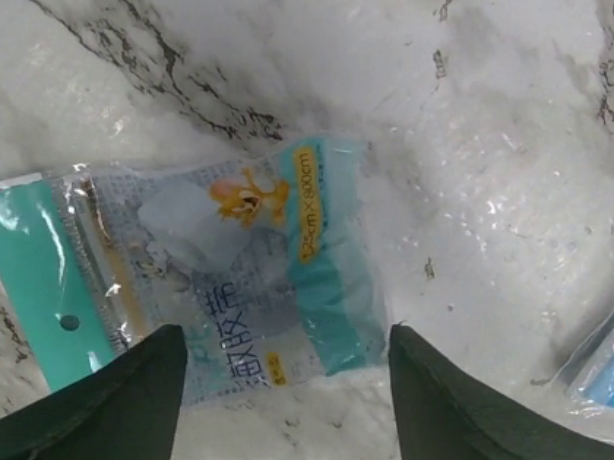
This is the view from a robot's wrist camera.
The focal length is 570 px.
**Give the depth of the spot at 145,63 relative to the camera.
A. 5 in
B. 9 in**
A

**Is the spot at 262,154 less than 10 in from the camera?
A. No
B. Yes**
B

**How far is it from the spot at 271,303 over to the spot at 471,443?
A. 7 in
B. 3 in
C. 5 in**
B

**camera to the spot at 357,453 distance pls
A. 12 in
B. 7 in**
B

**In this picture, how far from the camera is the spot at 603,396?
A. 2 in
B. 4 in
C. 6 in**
C

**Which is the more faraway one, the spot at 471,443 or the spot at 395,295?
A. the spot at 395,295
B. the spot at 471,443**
A

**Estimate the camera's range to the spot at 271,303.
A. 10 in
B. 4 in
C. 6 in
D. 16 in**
C

